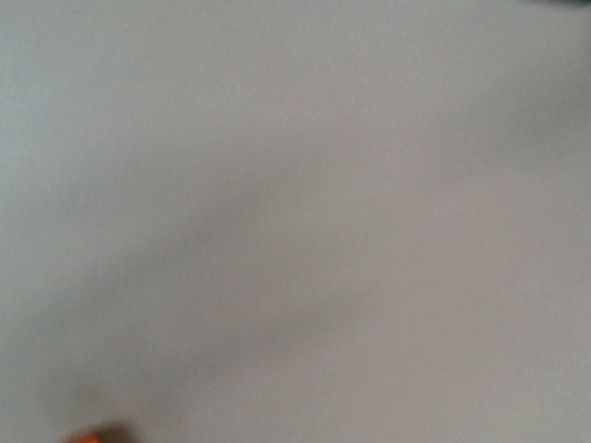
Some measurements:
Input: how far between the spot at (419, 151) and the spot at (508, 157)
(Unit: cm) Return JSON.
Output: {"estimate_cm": 5.4}
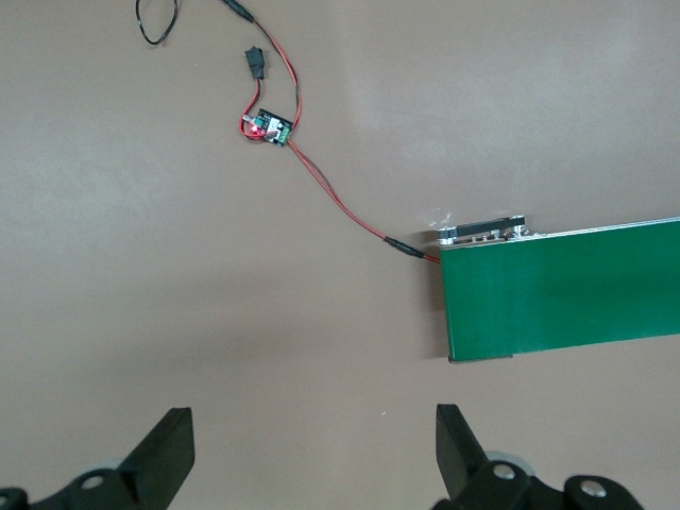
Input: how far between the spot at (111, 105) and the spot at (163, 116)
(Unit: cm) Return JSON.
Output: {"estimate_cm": 7.3}
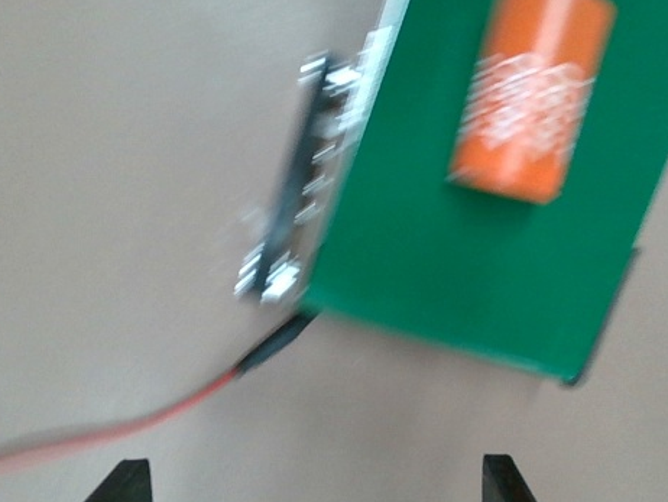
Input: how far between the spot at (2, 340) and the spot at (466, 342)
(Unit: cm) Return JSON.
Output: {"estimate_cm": 26.1}
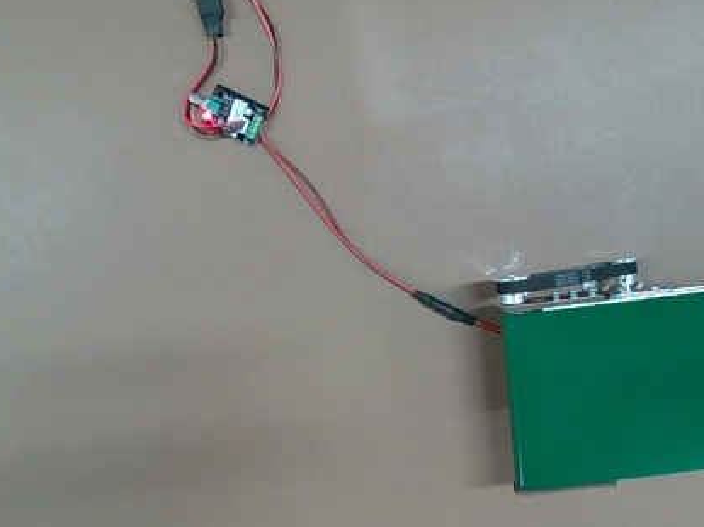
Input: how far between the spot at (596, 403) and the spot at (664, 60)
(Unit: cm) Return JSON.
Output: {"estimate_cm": 29.5}
